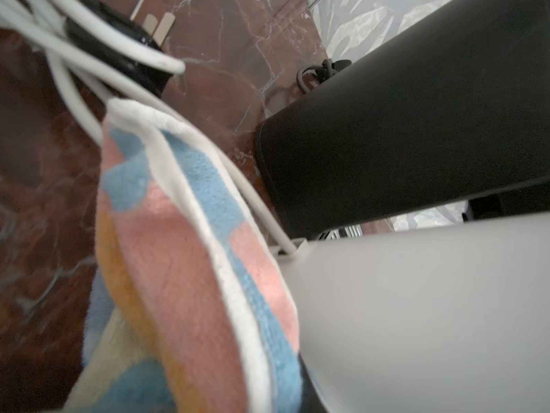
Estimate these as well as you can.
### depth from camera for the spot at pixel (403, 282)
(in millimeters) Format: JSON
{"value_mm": 110}

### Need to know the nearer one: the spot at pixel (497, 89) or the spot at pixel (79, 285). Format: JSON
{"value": "spot at pixel (79, 285)"}

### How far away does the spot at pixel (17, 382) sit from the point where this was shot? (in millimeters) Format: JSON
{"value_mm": 86}

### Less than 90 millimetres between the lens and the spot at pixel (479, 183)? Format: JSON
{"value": false}

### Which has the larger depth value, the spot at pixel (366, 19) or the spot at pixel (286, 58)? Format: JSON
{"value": "spot at pixel (366, 19)"}

